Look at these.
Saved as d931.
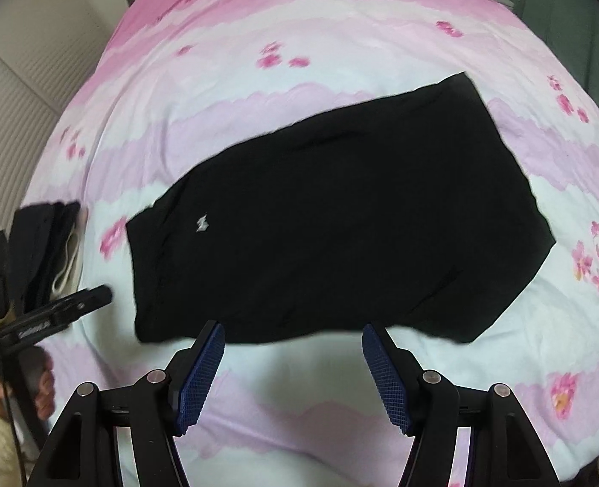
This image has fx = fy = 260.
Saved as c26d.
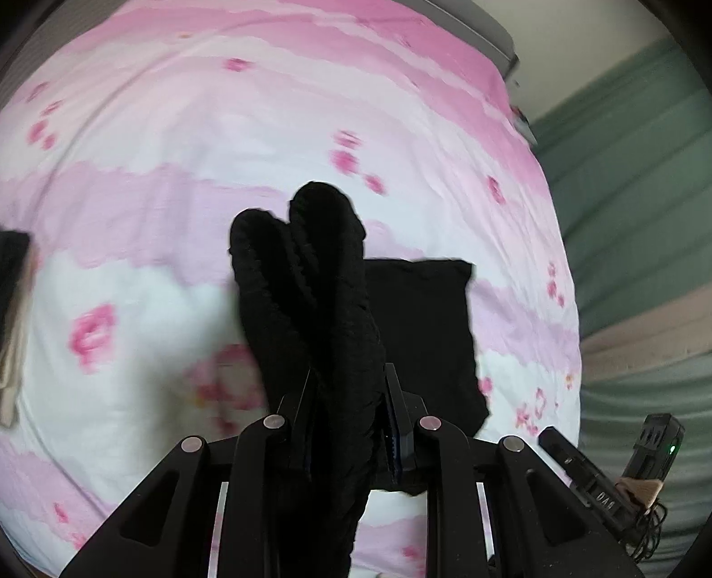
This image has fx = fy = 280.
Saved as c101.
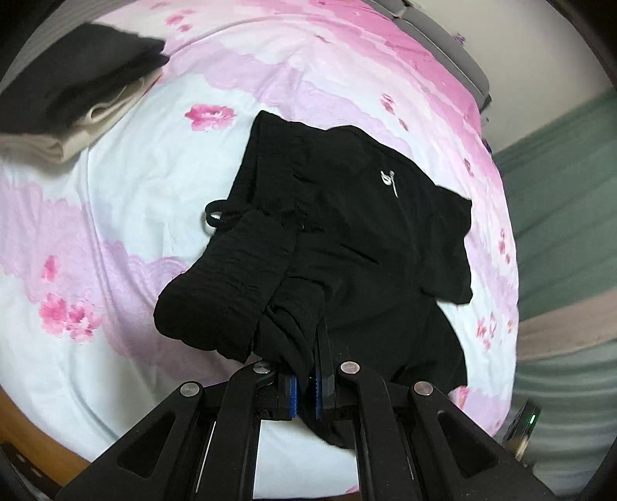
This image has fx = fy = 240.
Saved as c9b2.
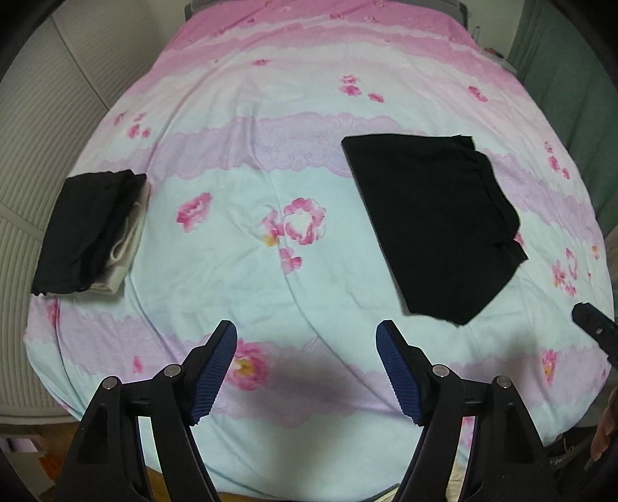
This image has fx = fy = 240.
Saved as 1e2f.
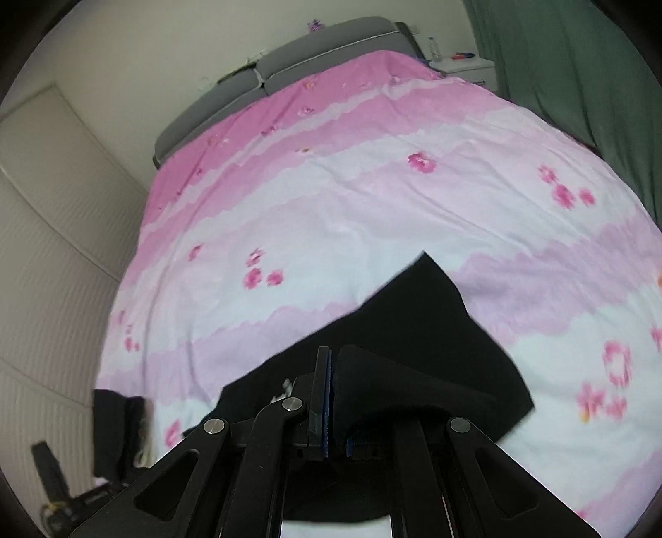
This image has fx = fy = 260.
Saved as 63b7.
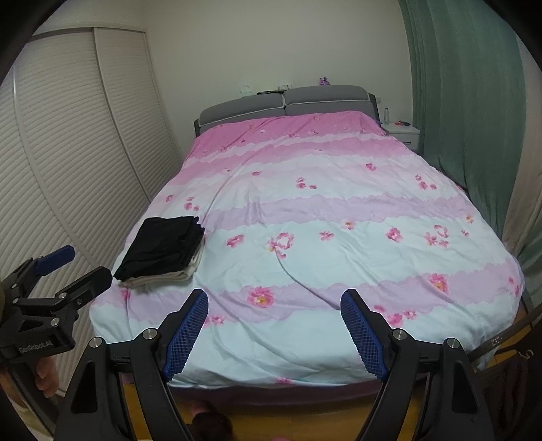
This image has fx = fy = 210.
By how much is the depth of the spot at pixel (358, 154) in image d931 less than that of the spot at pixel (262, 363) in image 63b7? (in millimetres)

130 mm.

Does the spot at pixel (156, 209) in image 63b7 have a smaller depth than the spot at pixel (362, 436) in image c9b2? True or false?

False.

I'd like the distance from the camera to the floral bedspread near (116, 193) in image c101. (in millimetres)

Around 195 mm.

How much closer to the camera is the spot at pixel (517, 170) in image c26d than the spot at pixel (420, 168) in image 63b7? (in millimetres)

179 mm.

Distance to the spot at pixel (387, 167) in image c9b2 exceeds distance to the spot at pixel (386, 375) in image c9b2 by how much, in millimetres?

Around 66 mm.

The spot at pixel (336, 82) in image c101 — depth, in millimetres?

Around 372 mm.

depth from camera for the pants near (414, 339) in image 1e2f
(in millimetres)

Around 298 mm.

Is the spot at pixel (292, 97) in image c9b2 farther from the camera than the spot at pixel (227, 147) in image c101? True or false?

True.

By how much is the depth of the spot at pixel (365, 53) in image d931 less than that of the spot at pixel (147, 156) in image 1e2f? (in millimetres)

1144 mm.

